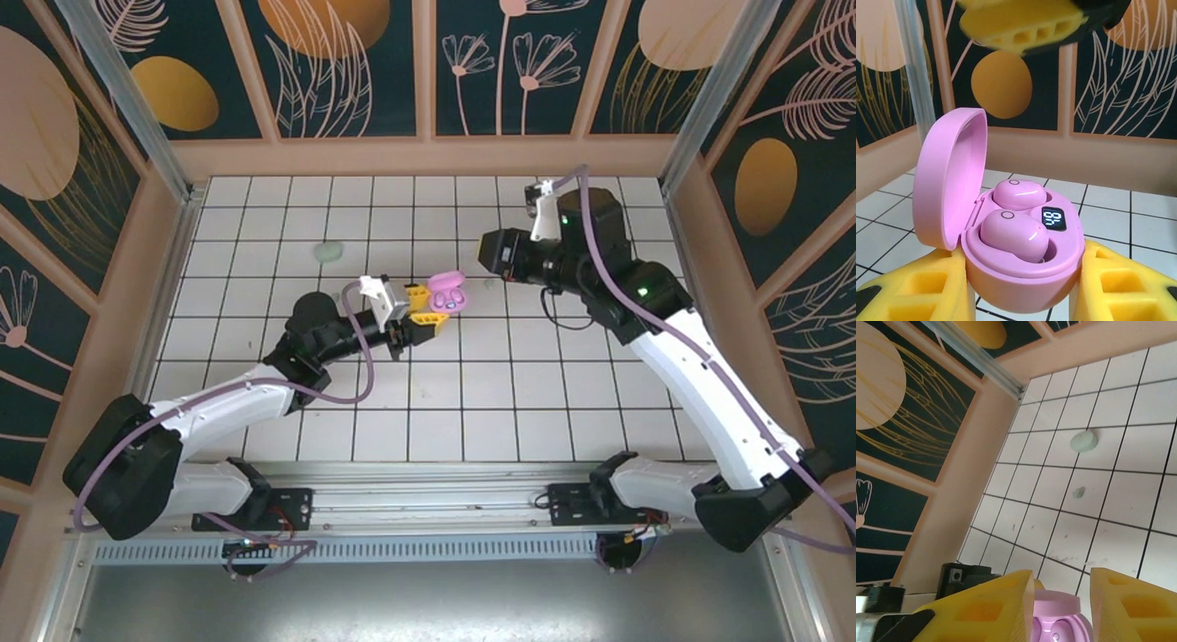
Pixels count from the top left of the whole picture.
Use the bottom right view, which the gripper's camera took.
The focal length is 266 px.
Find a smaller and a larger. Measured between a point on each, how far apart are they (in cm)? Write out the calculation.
Smaller: pixel (1079, 492), depth ≈ 55.1 cm
Larger: pixel (1084, 442), depth ≈ 56.3 cm
Gap across the image ≈ 10.7 cm
Depth gap = 56.3 − 55.1 = 1.2 cm
Distance = √(gap across the image² + depth gap²) = √(10.7² + 1.2²) = 10.8 cm
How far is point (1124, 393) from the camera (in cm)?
57.8
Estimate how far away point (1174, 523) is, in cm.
41.1
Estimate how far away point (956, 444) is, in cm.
78.6
